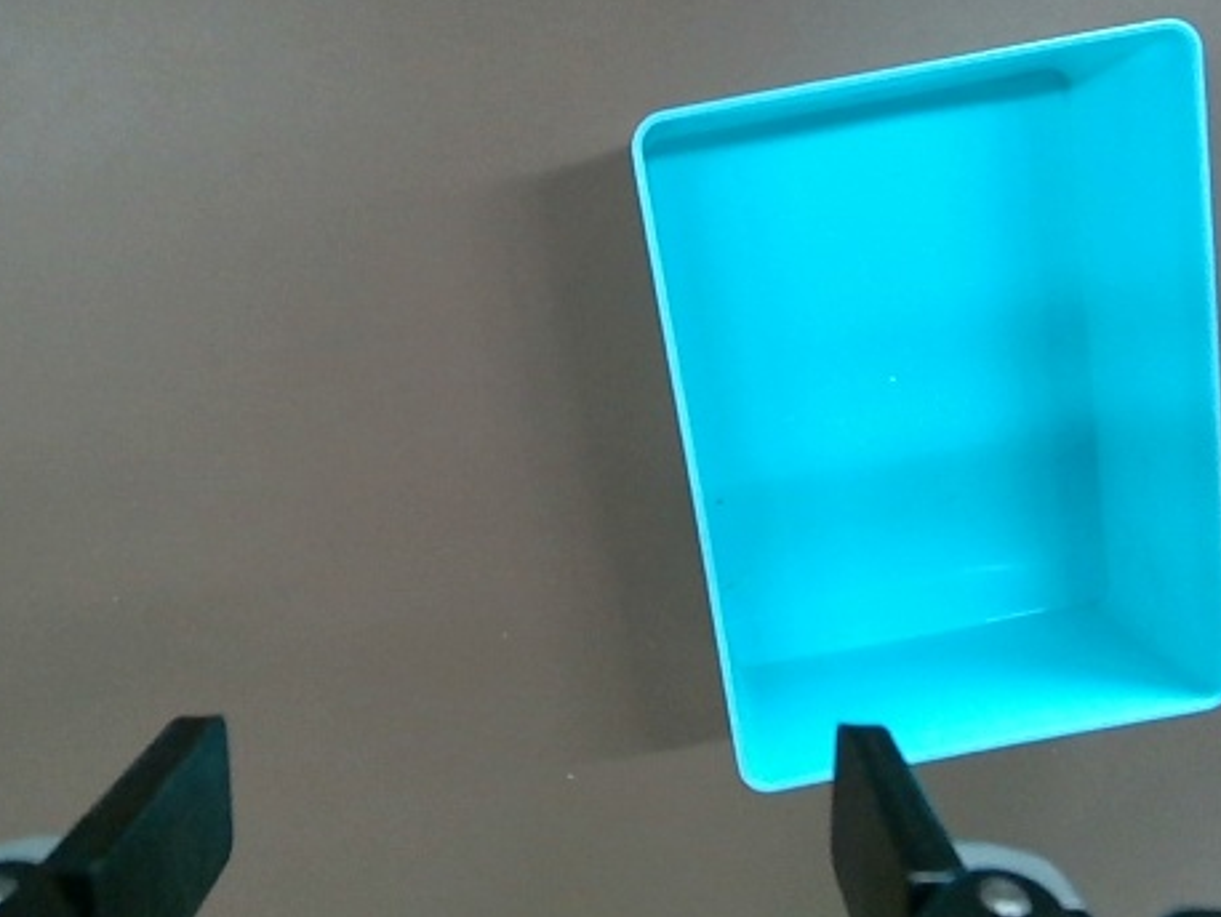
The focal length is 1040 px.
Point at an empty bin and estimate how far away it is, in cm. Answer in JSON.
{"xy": [923, 395], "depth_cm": 55.4}
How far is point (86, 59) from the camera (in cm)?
50.7
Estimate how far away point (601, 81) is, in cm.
51.6
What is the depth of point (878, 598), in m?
0.576
